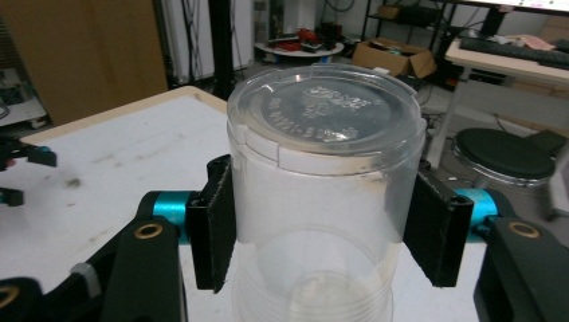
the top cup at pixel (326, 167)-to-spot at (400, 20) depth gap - 2.813 m
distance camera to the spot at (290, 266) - 0.080 m
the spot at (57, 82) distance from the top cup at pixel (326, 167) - 2.070 m
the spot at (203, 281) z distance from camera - 0.079 m
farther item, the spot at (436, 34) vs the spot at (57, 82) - the spot at (436, 34)
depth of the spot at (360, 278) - 0.082 m
